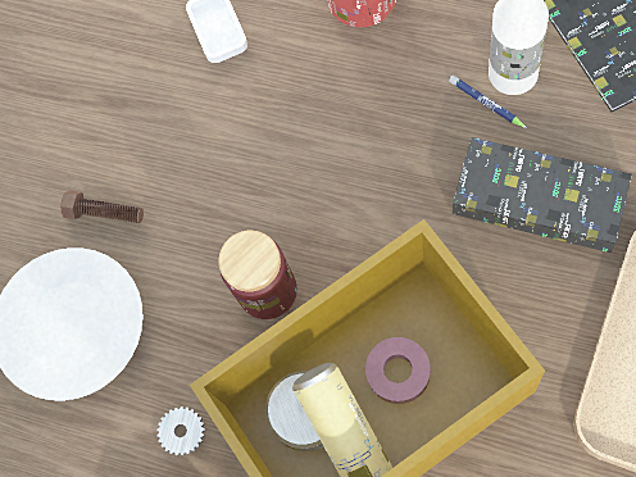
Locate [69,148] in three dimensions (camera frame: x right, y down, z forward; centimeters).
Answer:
(-31.3, -11.4, 132.3)

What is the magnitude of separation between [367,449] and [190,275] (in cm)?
31.1

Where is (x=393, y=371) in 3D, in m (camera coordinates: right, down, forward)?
(0.084, 0.149, 1.185)

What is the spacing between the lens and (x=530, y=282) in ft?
3.941

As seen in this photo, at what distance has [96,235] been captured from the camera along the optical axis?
1281 mm

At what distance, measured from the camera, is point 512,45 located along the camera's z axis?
1.163 m

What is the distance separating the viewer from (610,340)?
3.830ft

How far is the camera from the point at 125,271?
124.5 cm

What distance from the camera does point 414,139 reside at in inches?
50.11

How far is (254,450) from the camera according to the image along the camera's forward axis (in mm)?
1160

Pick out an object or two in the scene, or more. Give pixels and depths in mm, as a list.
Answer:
- gear (189, 439): 1182 mm
- box (541, 194): 1192 mm

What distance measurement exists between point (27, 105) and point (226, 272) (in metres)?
0.420

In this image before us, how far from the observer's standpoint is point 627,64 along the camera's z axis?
1.259 meters
